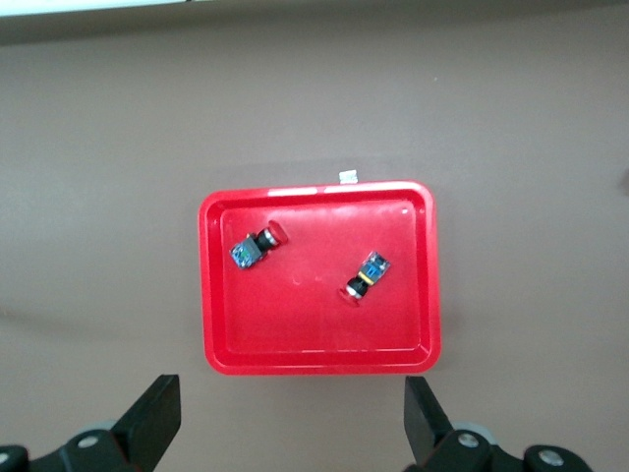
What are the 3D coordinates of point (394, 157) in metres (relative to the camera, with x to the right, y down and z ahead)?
(0.111, -0.118, 0.547)

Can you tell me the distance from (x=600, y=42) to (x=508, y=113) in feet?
0.499

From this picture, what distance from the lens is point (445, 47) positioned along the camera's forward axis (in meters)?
0.539

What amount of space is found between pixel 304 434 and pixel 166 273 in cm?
31.8

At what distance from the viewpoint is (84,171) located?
594 mm

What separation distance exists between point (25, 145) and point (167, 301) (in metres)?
0.342

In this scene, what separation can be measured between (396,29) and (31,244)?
65.2 centimetres

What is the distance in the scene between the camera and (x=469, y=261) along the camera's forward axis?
538 millimetres

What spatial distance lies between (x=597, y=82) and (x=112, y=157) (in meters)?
0.713

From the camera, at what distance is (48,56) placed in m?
0.598

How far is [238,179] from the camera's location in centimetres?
57.0

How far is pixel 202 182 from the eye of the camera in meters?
0.575

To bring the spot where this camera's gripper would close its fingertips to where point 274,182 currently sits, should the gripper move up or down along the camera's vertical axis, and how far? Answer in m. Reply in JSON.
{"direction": "up", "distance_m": 0.148}

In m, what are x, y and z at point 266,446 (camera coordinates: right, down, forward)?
(-0.076, 0.310, 0.568)

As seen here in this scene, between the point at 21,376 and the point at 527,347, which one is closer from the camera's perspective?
the point at 527,347

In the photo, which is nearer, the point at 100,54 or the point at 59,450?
the point at 59,450

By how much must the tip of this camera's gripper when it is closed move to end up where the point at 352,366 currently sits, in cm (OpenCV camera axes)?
(5.9, 11.3, 36.5)

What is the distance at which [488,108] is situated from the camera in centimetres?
53.4

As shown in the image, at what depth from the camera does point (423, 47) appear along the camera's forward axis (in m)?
0.542

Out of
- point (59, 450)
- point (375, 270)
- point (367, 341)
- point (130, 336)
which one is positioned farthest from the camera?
point (130, 336)

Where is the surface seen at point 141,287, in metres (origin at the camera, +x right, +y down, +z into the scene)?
(-0.273, 0.073, 0.586)

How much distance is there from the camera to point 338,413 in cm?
55.7

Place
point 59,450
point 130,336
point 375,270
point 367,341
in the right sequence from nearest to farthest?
point 59,450 < point 375,270 < point 367,341 < point 130,336

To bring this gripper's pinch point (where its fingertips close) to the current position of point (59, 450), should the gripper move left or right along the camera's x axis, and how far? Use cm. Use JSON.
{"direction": "left", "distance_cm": 6.2}

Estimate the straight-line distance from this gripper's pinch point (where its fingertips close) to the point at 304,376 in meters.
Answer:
0.421

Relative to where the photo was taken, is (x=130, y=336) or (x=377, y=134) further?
(x=130, y=336)

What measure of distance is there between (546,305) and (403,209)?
9.43 inches
